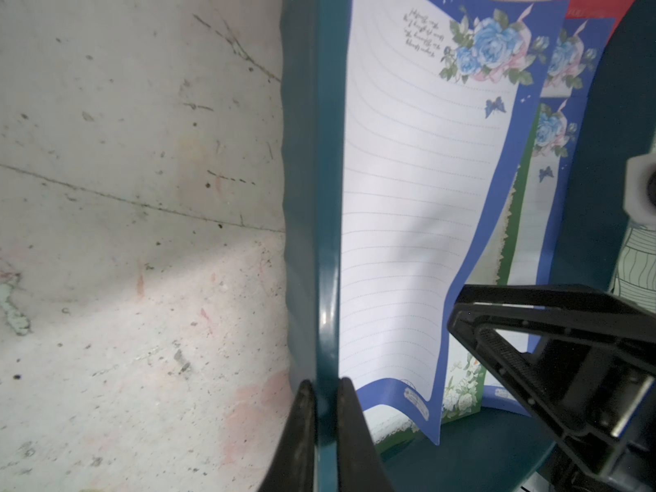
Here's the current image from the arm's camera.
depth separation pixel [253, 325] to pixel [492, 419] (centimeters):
11.1
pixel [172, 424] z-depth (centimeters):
13.9
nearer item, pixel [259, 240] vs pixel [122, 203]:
pixel [122, 203]
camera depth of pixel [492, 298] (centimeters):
15.6
